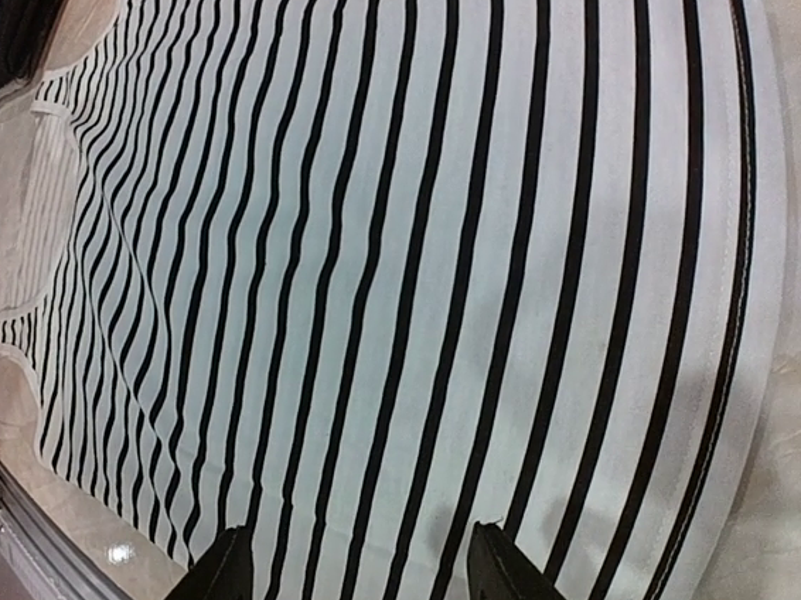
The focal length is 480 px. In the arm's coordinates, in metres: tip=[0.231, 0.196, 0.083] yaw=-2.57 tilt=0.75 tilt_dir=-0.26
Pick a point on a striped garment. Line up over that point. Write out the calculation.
Striped garment: at (401, 251)
Where the gripper would land: (474, 471)
Error right in the picture ≈ -0.026 m
Error up in the picture ≈ 0.078 m
Picture right, in the arm's axes = (cos(yaw), sin(yaw)) = (cos(-2.57), sin(-2.57)) = (-0.841, -0.541)
Picture up, in the arm's axes = (-sin(yaw), cos(yaw)) = (0.541, -0.841)
Move = error right × picture right + error up × picture up = -0.026 × (-0.841, -0.541) + 0.078 × (0.541, -0.841) = (0.064, -0.052) m
Goal = tip + move = (0.231, 0.196) + (0.064, -0.052) = (0.295, 0.144) m
Distance to move = √(0.064² + (-0.052)²) = 0.082 m
Lined up already (within 0.02 m)? 0.082 ≥ 0.02, so no
